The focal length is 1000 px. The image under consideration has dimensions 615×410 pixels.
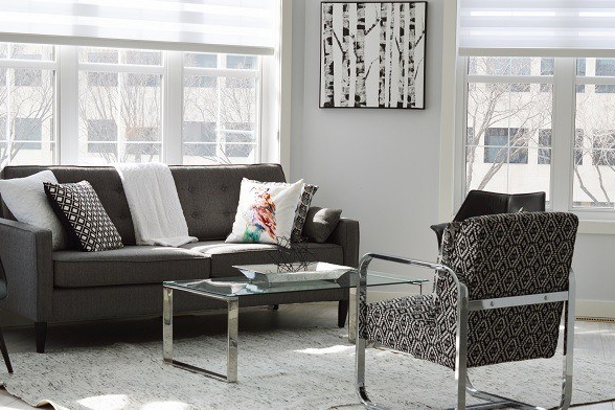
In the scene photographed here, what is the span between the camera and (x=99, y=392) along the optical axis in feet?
13.8

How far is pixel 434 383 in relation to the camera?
4.51 meters

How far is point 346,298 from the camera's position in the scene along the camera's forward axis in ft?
19.2

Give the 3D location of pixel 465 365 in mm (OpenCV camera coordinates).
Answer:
(570, 578, 3604)

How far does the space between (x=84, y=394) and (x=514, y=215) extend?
1915 mm

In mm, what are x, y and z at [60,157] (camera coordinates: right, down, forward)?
(-1512, -291, 6167)

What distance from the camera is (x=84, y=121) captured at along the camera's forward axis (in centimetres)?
626

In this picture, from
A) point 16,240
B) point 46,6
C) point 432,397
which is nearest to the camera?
point 432,397

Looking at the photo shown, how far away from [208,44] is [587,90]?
2.48m

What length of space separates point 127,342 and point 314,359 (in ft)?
3.38

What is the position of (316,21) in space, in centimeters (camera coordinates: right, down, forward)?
(6, -121, 660)

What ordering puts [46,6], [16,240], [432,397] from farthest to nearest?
[46,6] → [16,240] → [432,397]

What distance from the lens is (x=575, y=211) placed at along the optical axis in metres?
6.55

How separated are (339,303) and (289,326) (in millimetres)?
324

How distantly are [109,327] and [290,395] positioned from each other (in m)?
1.83

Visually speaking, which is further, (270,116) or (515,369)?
(270,116)

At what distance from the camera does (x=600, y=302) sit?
6393mm

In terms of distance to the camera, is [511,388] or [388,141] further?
[388,141]

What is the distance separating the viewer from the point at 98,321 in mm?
5923

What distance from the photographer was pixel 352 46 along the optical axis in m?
6.56

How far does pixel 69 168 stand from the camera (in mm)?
5797

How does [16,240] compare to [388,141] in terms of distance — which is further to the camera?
[388,141]

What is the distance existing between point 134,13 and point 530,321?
3508mm
